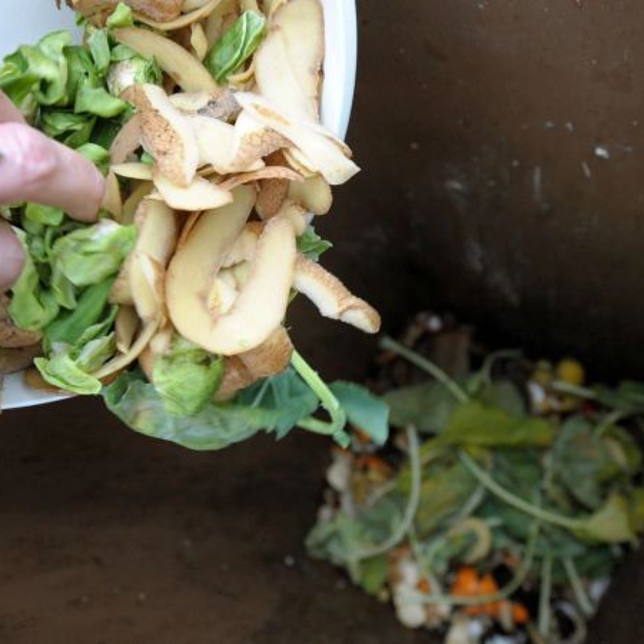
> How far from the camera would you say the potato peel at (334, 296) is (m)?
0.426m.
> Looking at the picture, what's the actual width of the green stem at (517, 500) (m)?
0.005m.
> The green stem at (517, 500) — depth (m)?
0.634m.
